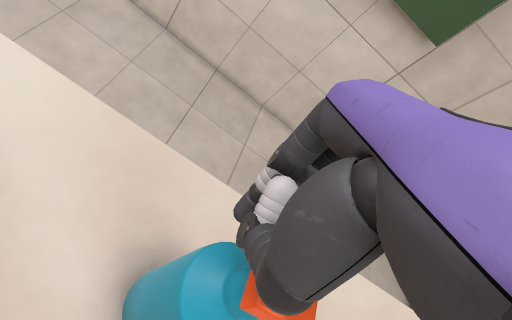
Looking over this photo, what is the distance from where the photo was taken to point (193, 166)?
0.377 m

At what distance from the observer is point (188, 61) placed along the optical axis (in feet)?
4.799

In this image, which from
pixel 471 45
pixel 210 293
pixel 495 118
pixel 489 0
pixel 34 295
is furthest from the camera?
pixel 495 118

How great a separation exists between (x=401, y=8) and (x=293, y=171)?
1230 millimetres

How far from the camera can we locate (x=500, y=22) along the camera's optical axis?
3.490ft

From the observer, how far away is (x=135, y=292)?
25.4 centimetres

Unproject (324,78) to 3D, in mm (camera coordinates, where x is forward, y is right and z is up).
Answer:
(1415, 316, 376)

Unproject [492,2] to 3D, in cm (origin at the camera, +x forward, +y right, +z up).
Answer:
(97.2, 75.0, 50.0)

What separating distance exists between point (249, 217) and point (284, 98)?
1469mm

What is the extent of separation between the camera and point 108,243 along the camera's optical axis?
288 mm

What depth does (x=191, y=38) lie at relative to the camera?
4.794ft

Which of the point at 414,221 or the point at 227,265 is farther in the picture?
the point at 227,265

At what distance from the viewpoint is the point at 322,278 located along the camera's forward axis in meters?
0.089

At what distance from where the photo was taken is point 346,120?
101 millimetres

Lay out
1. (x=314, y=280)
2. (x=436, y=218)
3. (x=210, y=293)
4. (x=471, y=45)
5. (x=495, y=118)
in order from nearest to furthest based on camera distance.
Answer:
(x=436, y=218) < (x=314, y=280) < (x=210, y=293) < (x=471, y=45) < (x=495, y=118)

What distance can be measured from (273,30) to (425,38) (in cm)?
59.7

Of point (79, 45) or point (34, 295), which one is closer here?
point (34, 295)

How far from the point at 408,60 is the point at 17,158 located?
1.343 metres

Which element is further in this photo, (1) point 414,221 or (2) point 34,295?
(2) point 34,295

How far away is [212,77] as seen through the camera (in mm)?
1512

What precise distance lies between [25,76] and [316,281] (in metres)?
0.351

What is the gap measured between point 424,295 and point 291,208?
0.041 m

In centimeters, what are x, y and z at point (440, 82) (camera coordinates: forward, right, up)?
(127.5, 76.8, 32.2)
